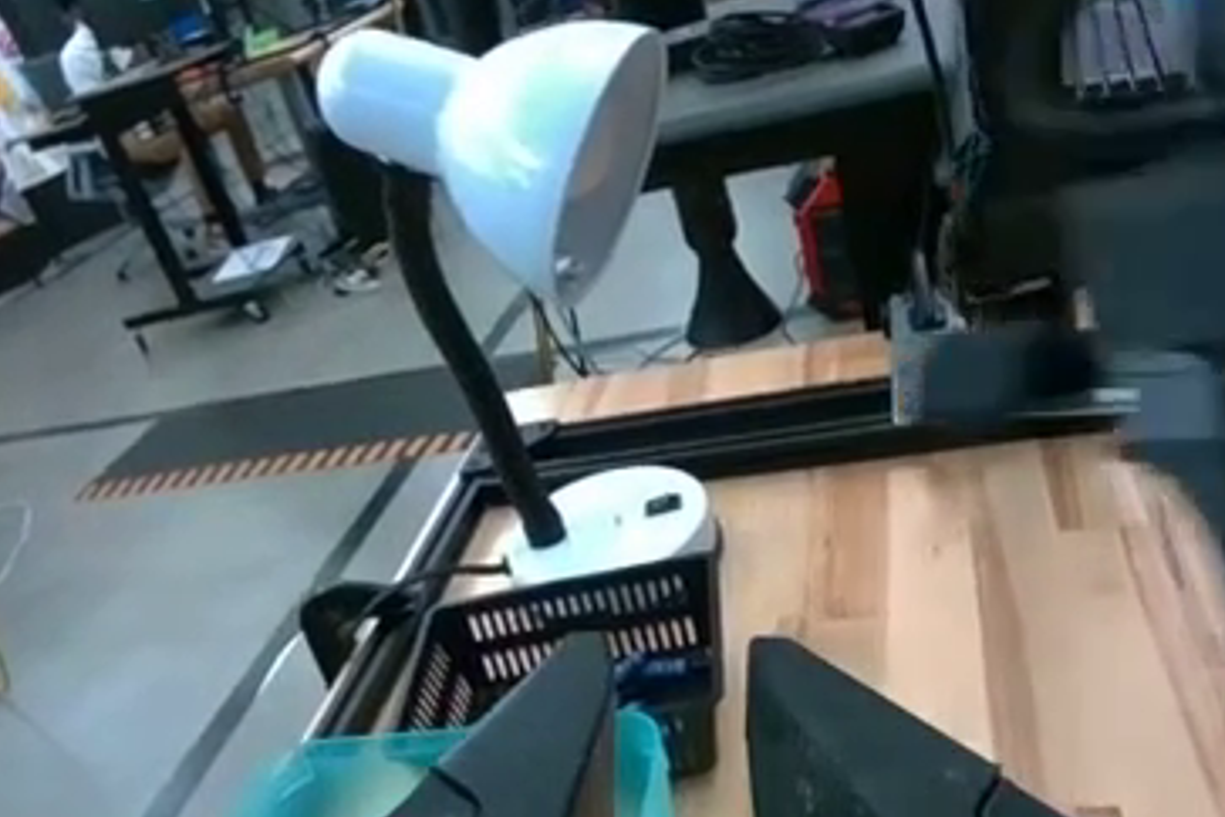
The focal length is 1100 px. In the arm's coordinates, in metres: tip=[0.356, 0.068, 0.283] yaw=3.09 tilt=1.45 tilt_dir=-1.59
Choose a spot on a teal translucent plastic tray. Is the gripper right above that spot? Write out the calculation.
Teal translucent plastic tray: pixel (329, 791)
Spot straight below the gripper: below the picture
Gap right in the picture ~ -0.200 m
Gap up in the picture ~ 0.291 m
Picture right, in the arm's axes = (cos(yaw), sin(yaw)) = (cos(3.09), sin(3.09)) = (-0.999, 0.052)
Picture up, in the arm's axes = (-sin(yaw), cos(yaw)) = (-0.052, -0.999)
Move = gap right * picture right + gap up * picture up = -0.200 * (-0.999, 0.052) + 0.291 * (-0.052, -0.999) = (0.185, -0.301) m
Goal = tip + move = (0.356, 0.068) + (0.185, -0.301) = (0.541, -0.233) m
Distance to move = sqrt(0.185**2 + (-0.301)**2) = 0.353 m
Lined up (within 0.02 m)? 0.353 >= 0.02, so no
